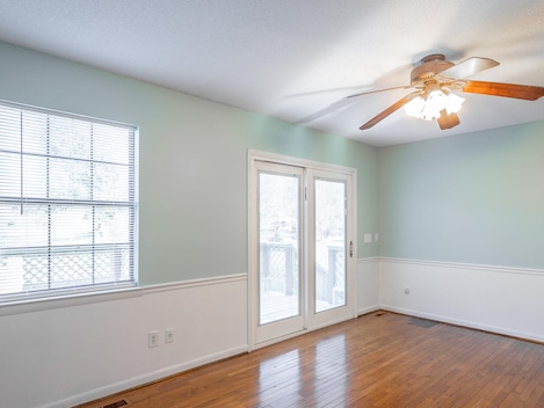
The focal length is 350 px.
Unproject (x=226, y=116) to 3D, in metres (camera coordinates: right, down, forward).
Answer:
(-0.46, -0.89, 3.64)

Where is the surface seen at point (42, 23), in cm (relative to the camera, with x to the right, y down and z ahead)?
(-141, -110, 225)

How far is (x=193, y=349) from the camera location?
3.26 meters

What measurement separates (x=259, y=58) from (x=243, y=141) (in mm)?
1228

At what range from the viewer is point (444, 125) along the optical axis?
2905mm

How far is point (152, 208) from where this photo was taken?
10.1 feet

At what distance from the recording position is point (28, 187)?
2.55 meters

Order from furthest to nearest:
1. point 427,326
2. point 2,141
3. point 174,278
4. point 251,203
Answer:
point 427,326 → point 251,203 → point 174,278 → point 2,141

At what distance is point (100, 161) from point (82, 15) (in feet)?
3.61

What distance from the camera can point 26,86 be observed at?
2.56 meters

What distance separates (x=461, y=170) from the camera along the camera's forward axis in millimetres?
4607

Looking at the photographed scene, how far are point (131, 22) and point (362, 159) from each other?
3743 millimetres

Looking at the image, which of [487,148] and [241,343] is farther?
[487,148]

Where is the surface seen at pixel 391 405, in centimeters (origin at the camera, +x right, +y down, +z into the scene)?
(90, 152, 252)

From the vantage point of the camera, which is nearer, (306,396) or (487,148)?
(306,396)

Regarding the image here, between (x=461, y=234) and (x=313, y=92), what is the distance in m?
2.92

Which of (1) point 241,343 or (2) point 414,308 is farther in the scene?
(2) point 414,308

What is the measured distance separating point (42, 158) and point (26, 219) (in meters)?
0.46

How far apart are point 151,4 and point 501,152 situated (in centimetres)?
419

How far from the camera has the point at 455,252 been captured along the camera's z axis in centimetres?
461

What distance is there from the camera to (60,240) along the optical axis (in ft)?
8.72

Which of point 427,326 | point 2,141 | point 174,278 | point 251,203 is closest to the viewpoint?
point 2,141

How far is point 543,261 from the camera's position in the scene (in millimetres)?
3871
